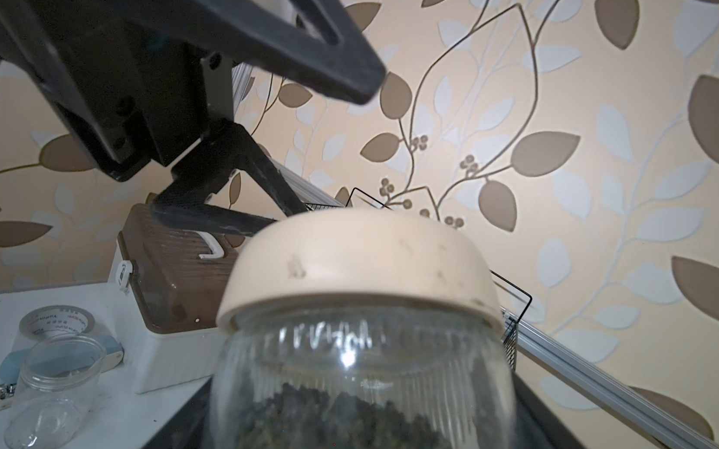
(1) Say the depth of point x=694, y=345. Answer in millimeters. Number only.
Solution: 397
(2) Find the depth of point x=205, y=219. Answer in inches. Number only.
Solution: 6.4
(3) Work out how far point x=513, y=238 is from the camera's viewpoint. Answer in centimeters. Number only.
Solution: 49.4
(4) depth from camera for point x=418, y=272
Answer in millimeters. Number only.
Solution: 68
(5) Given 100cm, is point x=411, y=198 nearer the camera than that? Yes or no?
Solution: yes
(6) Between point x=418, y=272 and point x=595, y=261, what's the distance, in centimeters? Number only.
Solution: 51.2
